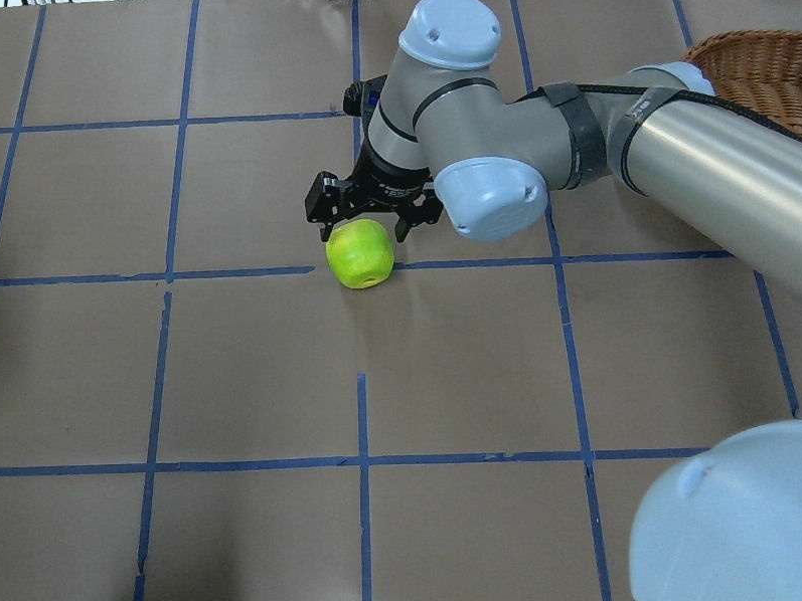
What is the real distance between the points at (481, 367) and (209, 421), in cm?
32.2
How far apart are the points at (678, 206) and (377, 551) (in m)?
0.474
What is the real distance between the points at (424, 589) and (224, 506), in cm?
23.0
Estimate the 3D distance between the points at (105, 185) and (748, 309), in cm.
82.9
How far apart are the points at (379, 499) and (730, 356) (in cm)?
43.6
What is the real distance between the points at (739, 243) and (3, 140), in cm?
93.7
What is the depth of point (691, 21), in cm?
101.8
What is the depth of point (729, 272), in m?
0.859
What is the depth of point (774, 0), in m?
1.029
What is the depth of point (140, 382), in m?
0.838
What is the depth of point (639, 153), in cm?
49.5
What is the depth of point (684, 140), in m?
0.461
